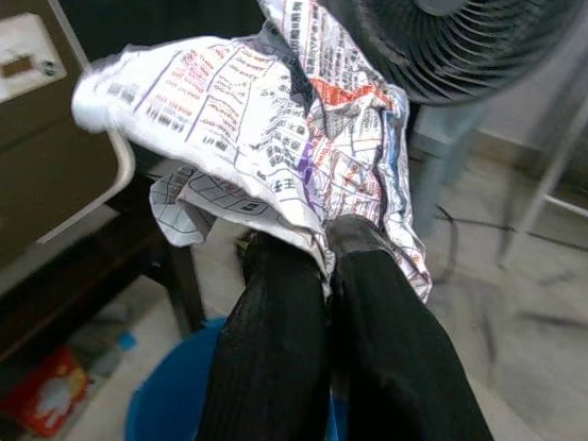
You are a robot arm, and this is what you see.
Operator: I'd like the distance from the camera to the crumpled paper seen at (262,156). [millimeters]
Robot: 84
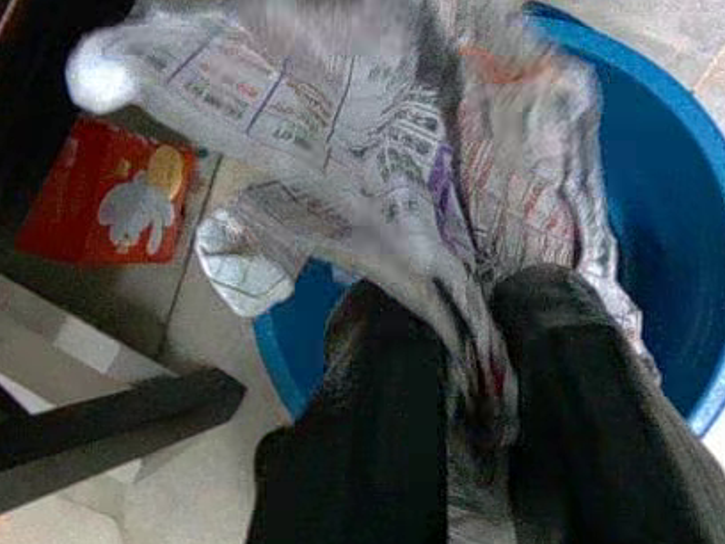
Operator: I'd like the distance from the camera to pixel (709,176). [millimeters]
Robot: 348
